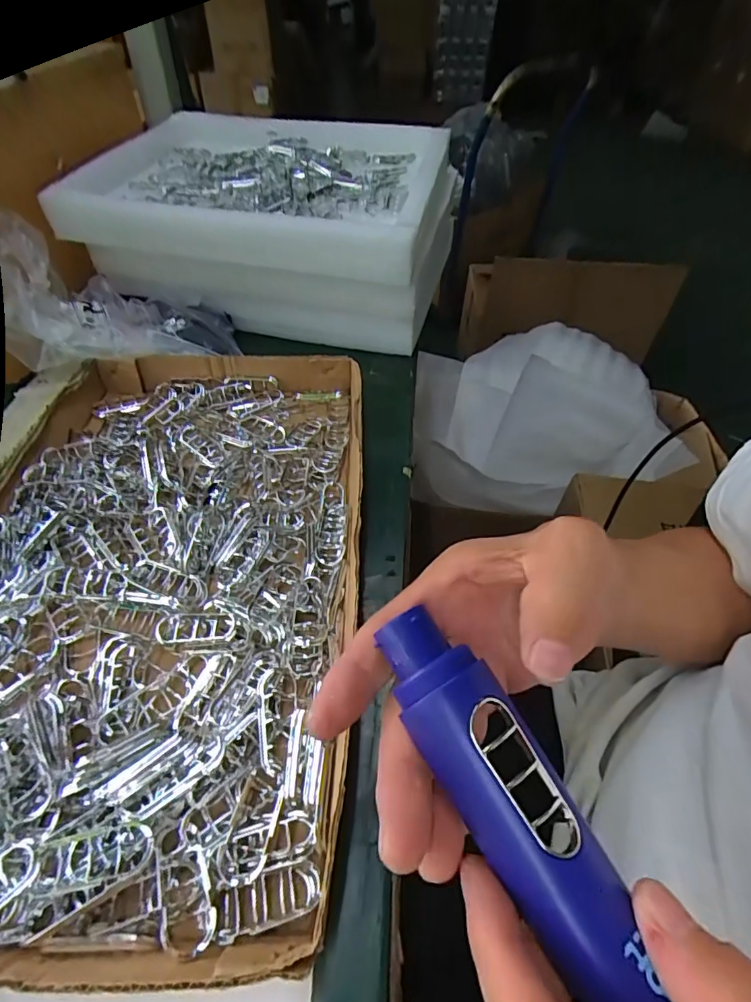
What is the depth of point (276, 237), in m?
0.515
